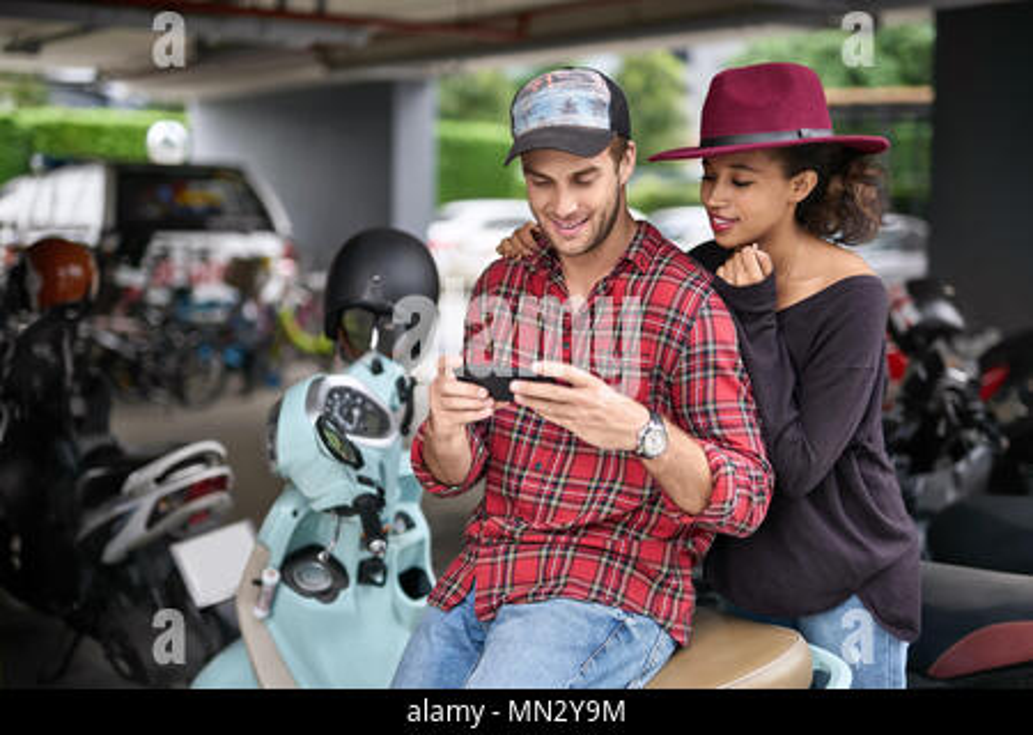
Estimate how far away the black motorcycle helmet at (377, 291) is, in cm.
257.6
